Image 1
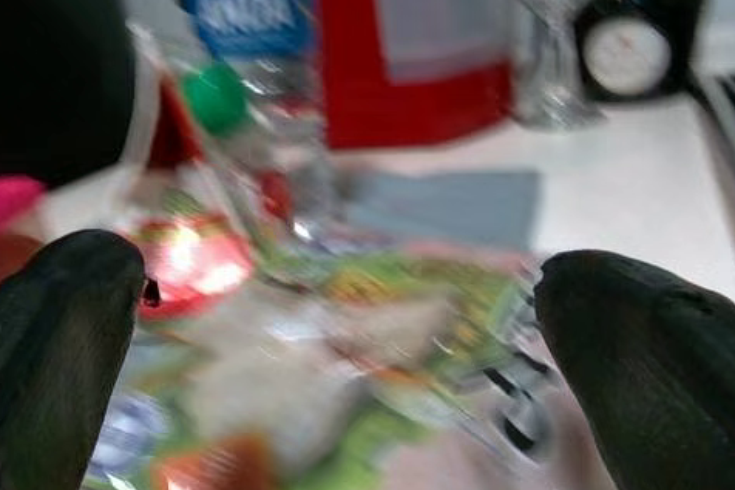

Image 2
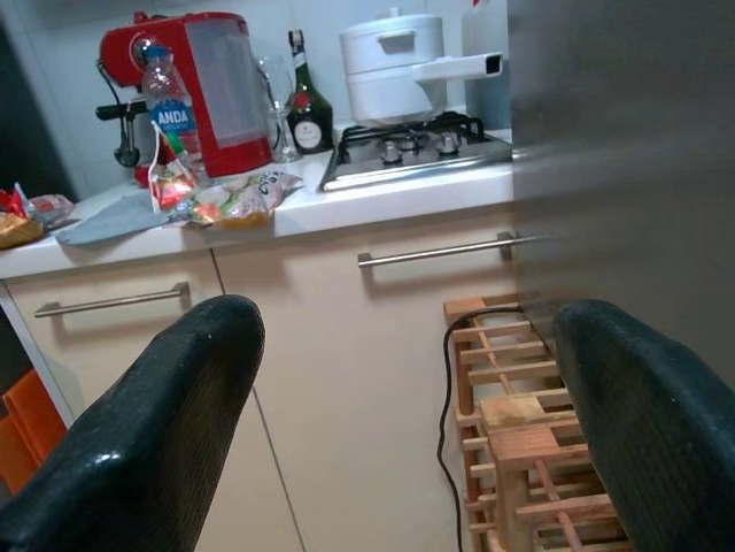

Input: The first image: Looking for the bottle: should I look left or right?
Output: right
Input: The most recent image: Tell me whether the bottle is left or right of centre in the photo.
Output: left
